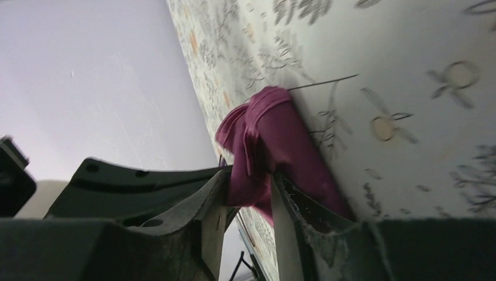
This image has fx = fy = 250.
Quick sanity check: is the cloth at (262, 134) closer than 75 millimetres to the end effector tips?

Yes

